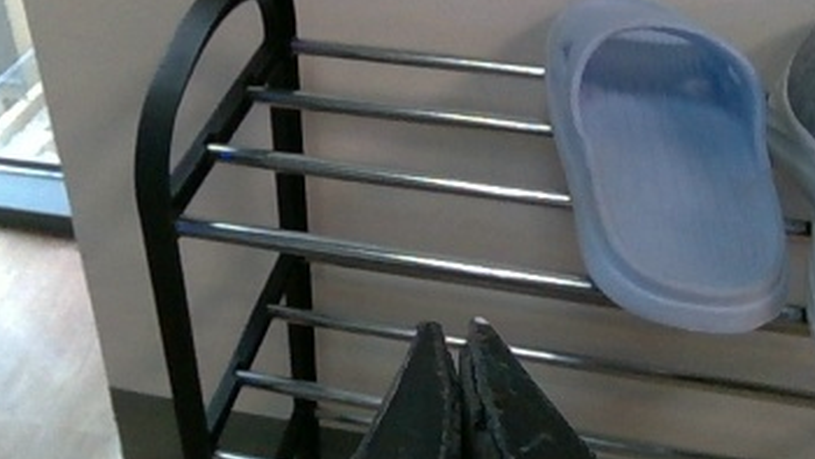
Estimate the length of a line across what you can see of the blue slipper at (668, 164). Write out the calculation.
Physical size ≈ 8.7 cm
Edge pixels: (567, 181), (767, 149)
Size in pixels = √((767 − 567)² + (181 − 149)²) = 203 px
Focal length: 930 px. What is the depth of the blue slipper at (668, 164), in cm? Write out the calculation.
Depth = focal length × physical size / size in pixels = 930 × 8.7 / 203 = 39.9 cm
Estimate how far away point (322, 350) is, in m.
0.740
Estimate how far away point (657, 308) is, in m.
0.343
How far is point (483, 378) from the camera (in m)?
0.087
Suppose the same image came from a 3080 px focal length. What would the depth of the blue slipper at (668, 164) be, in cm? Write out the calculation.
Depth = focal length × physical size / size in pixels = 3080 × 8.7 / 203 = 132.0 cm
